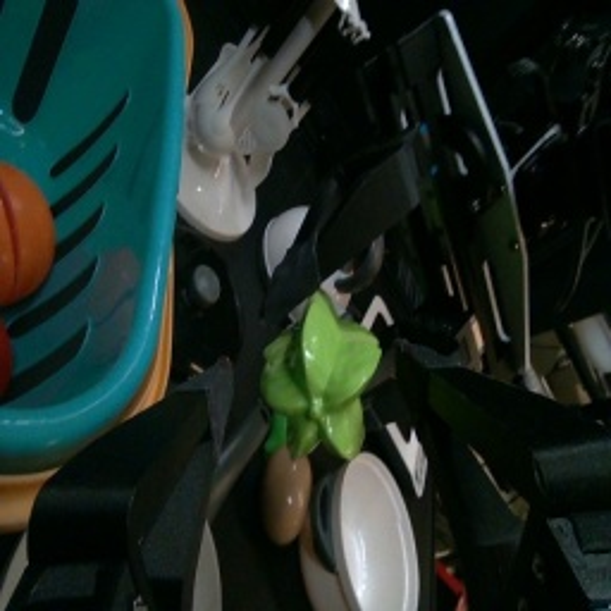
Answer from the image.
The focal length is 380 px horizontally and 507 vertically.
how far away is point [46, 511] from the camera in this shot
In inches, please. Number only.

2.7

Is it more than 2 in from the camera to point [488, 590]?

yes

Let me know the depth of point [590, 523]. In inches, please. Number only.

2.8

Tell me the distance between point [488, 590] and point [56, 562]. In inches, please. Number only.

4.0

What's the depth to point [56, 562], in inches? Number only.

2.7

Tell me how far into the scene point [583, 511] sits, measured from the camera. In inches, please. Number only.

2.8

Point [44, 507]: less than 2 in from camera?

no

